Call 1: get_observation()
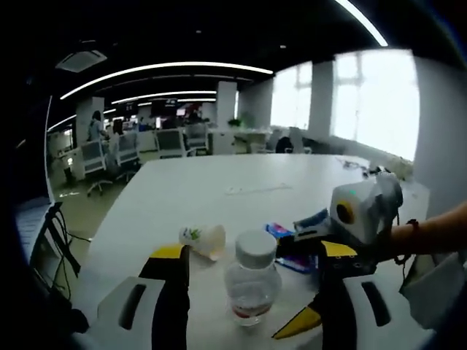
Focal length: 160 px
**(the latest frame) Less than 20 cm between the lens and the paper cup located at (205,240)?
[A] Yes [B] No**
[B]

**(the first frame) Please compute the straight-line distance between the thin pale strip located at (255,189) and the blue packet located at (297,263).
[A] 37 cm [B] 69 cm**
[A]

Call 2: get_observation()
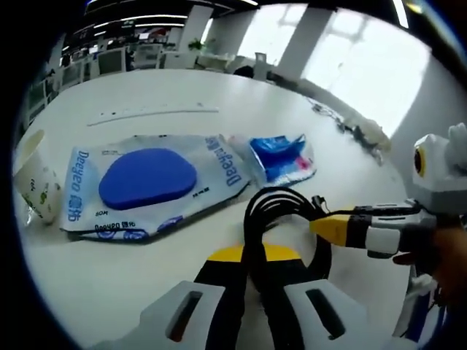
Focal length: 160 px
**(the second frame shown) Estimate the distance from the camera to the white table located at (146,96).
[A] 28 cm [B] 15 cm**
[A]

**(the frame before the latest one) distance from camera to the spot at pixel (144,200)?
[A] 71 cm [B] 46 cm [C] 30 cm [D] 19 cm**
[B]

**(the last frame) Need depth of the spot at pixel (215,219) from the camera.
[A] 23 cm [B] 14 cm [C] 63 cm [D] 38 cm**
[B]

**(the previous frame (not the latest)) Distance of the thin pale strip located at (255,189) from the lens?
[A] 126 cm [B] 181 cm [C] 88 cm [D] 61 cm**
[D]

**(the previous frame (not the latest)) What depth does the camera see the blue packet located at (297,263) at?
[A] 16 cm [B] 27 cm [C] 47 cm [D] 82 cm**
[B]

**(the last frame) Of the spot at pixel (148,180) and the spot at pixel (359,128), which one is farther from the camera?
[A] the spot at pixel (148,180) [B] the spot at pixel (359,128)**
[B]

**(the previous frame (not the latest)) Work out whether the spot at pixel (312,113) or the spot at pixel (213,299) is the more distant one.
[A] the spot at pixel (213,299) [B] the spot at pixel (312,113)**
[B]

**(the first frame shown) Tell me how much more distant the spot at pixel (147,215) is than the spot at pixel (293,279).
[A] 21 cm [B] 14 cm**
[B]

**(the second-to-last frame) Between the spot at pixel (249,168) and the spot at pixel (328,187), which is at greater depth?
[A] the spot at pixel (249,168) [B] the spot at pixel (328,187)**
[A]

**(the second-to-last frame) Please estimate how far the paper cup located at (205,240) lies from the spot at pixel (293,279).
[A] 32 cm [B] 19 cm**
[B]

